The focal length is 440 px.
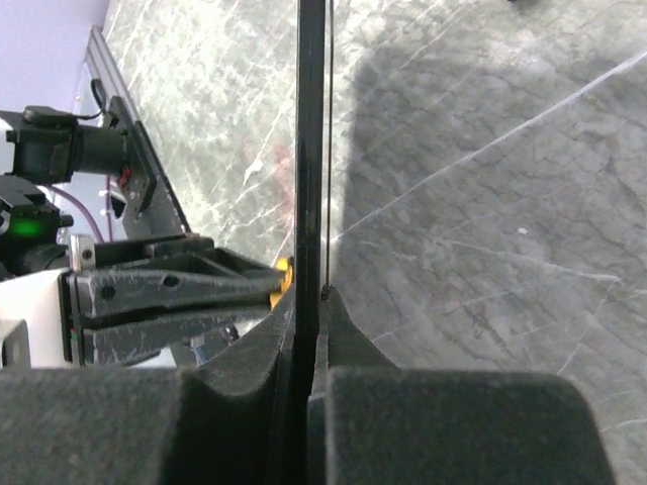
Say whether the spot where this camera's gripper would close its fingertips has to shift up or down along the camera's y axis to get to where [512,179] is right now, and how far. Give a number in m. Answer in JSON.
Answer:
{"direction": "up", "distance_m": 0.050}

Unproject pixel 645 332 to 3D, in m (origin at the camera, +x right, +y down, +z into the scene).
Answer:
(0.134, 0.038, 0.179)

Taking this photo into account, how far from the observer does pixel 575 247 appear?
0.199m

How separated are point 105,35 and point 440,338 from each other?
72.3cm

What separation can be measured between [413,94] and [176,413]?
10.29 inches

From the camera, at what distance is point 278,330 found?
100 millimetres

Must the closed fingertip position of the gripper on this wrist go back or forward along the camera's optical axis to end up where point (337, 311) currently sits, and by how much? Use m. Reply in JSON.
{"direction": "back", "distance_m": 0.035}

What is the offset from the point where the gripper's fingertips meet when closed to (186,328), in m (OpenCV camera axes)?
(-0.074, 0.031, 0.100)

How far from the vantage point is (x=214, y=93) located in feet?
1.444

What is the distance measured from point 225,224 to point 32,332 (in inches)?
8.86

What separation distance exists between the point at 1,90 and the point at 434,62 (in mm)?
796

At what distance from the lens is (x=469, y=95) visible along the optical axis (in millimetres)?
237

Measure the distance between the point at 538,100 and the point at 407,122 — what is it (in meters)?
0.078

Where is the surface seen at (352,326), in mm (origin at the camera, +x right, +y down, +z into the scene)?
(7, 20, 104)

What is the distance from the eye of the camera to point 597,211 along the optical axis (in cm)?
19.2

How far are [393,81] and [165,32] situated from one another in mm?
378

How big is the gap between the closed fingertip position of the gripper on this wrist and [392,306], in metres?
0.137

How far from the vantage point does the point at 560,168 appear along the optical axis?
0.203 metres

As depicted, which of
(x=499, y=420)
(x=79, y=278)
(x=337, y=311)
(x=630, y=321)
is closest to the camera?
(x=499, y=420)

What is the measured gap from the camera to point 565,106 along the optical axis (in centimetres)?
20.1

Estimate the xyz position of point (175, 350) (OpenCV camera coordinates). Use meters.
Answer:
(-0.164, 0.119, 0.488)

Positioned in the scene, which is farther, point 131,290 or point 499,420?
point 131,290

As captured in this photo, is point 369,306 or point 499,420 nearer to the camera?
point 499,420

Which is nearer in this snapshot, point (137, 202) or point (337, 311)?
point (337, 311)

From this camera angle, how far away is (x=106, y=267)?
23.6cm

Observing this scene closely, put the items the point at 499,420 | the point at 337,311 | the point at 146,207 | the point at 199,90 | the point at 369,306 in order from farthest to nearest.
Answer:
the point at 146,207 → the point at 199,90 → the point at 369,306 → the point at 337,311 → the point at 499,420

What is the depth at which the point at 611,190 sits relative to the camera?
7.41 inches
